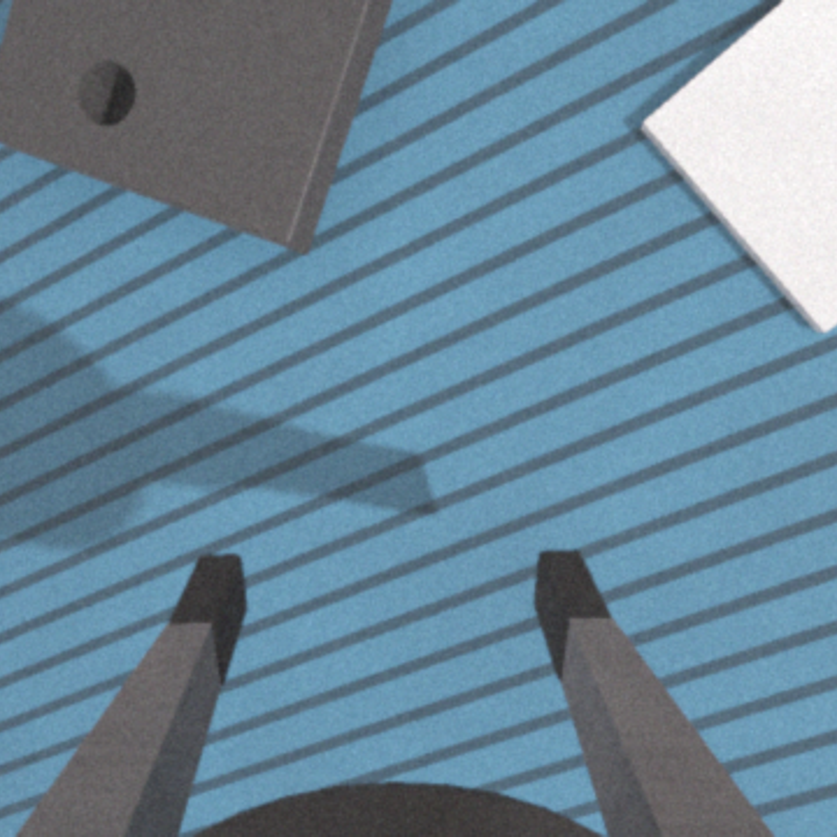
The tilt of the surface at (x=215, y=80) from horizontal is 0 degrees.
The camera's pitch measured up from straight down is 9 degrees.
